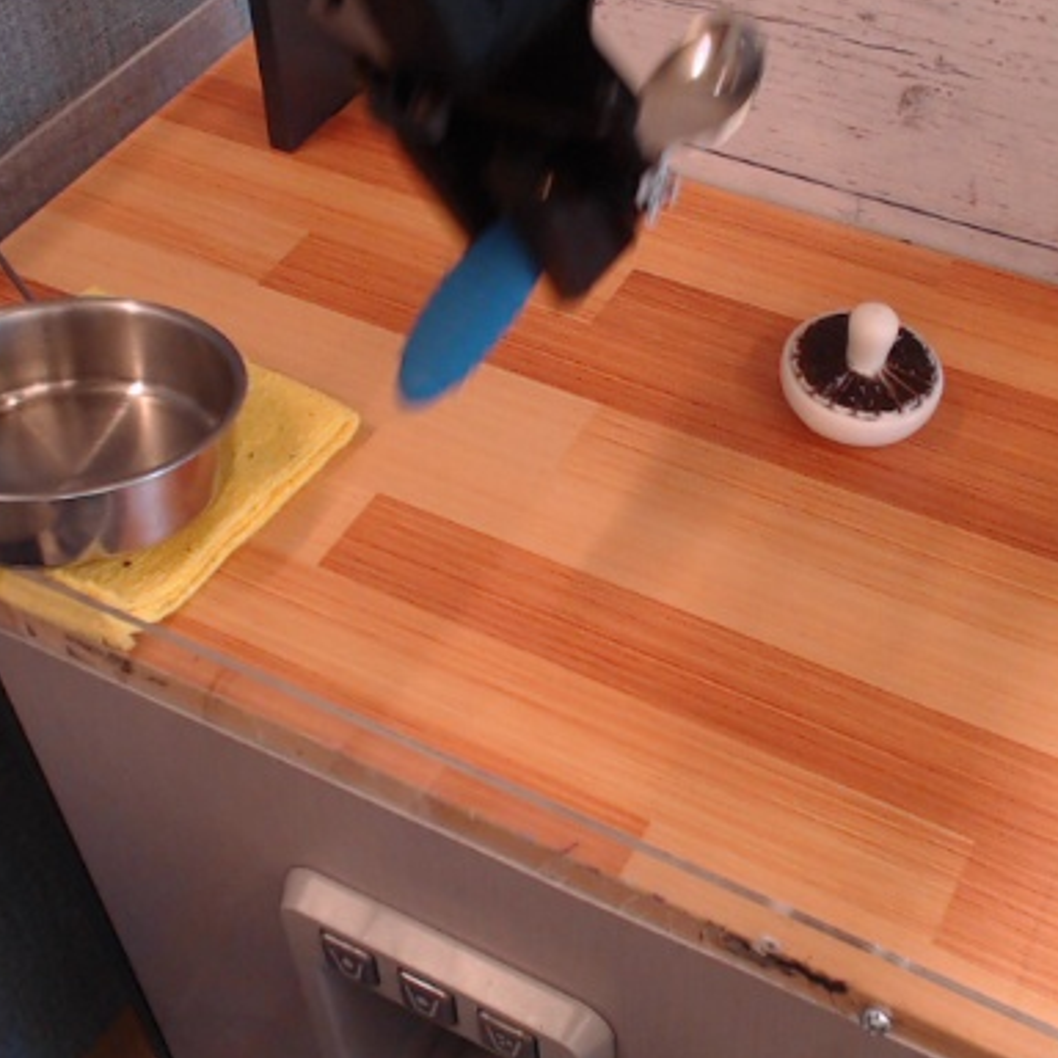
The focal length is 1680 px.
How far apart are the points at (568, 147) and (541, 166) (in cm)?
0.7
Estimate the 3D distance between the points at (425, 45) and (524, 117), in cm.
2.6
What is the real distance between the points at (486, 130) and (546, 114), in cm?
2.9
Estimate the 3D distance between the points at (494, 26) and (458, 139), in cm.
4.9
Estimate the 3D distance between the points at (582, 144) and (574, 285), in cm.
4.6
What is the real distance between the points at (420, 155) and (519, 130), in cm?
4.2
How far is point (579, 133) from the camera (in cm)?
36.4
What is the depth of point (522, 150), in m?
0.362
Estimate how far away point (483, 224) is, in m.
0.418
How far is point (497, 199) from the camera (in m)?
0.417
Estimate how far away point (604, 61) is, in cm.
34.7
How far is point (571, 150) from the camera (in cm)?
36.2
